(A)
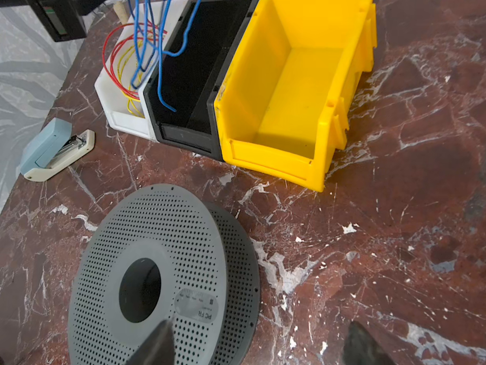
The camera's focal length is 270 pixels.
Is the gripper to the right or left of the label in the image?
Right.
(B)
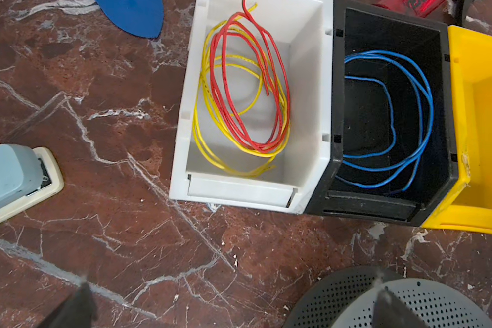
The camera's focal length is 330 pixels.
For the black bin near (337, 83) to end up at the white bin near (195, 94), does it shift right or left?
Left.
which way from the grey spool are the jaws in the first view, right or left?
Right.
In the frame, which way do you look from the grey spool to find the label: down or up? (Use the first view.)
Down.
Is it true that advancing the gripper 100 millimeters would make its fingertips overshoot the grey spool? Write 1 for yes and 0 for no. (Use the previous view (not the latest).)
0
